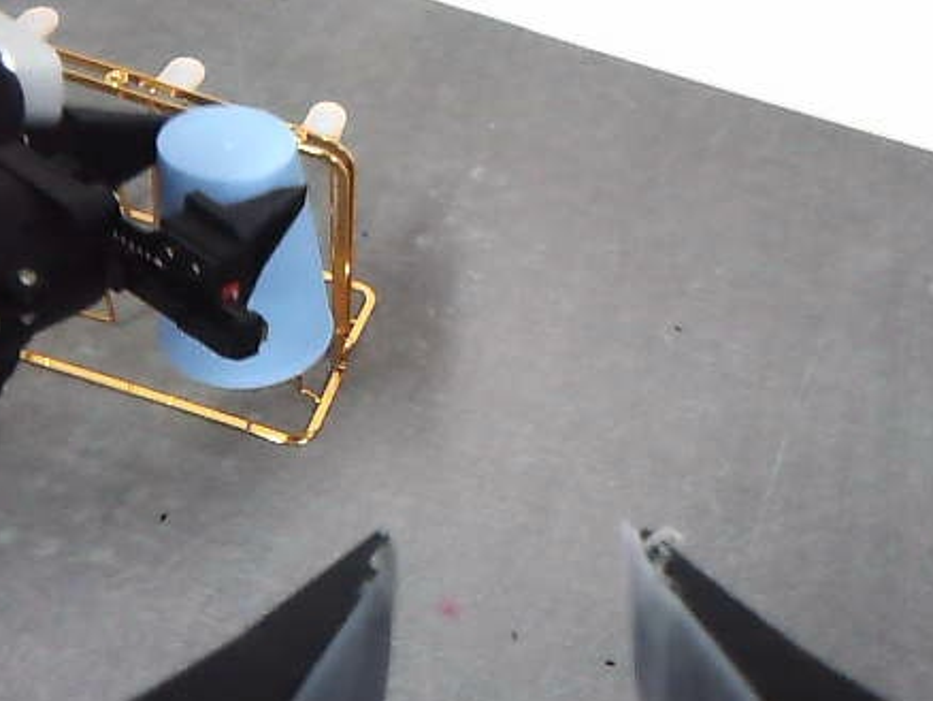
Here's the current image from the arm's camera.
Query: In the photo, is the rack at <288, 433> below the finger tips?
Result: no
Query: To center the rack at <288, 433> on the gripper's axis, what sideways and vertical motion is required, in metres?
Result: 0.135 left and 0.158 down
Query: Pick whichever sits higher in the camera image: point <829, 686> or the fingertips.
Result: the fingertips
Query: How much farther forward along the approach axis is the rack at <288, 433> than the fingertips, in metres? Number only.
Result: 0.379
